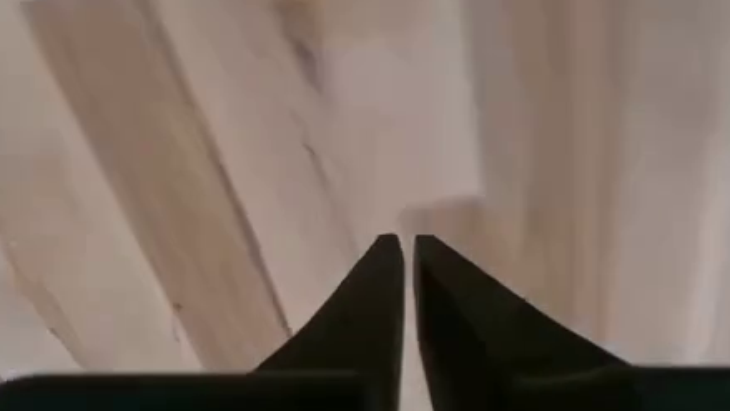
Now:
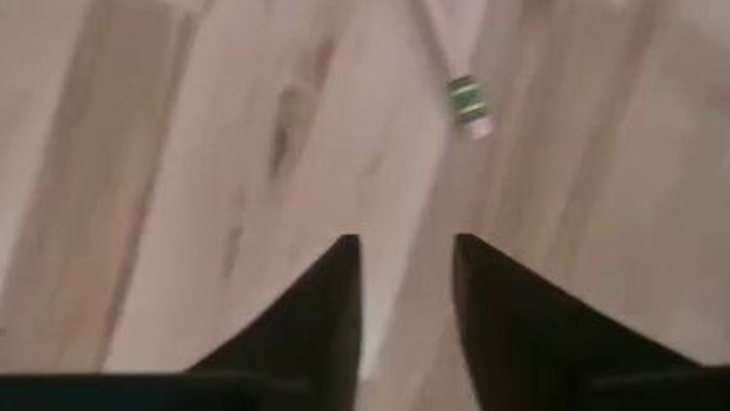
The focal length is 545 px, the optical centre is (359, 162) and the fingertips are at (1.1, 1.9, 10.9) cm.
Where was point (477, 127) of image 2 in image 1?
out of view
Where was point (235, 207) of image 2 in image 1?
[295, 125]
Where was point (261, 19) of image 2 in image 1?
out of view
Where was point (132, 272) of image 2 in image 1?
[244, 213]
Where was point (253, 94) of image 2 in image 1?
[249, 23]
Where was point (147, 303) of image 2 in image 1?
[276, 236]
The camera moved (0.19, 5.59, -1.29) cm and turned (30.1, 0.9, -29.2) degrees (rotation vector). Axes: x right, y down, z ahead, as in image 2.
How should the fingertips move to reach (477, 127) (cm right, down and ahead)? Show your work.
In image 1: out of view, so can't triangulate
Estimated depth ≈ 18.1 cm
Right of the camera = (x - centre x) × depth / focal length = (477 - 359) × 18.1 / 545 = 3.9 cm
Down from the camera = (y - centre y) × depth / focal length = (127 - 162) × 18.1 / 545 = -1.2 cm
Offset = (right, down, depth) - fingertips = (3.9, -1.2, 18.1) - (1.1, 1.9, 10.9) = (2.8, -3.1, 7.2) cm
Is that point where the fingertips would close? no
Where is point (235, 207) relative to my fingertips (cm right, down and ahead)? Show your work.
In image 1: (295, 125)
Lens distortion: small
Corrected for the turn = (295, 125) rotated by (-30.1, -0.9, 29.2) degrees = (232, 383)
Disparity in y = 383 - 207 = 176 px
Pixels from centre = 383 - 162 = 221 px
Depth = (focal length × move down - pixels from centre × move ahead) / disparity = (545 × 5.59 - 221 × (-1.29)) / 176 = (3046.55 - (-285.09)) / 176 = 3331.64 / 176 = 18.9 cm
Right of the camera = (x - centre x) × depth / focal length = (235 - 359) × 18.9 / 545 = -4.3 cm
Down from the camera = (y - centre y) × depth / focal length = (207 - 162) × 18.9 / 545 = 1.6 cm
Offset = (right, down, depth) - fingertips = (-4.3, 1.6, 18.9) - (1.1, 1.9, 10.9) = (-5.4, -0.3, 8.0) cm
Is that point where the fingertips would close? no
